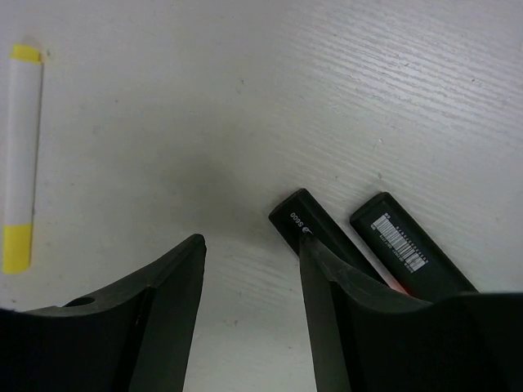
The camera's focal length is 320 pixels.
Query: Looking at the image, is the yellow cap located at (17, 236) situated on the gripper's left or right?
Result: left
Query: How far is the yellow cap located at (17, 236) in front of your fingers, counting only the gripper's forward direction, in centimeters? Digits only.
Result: 1.6
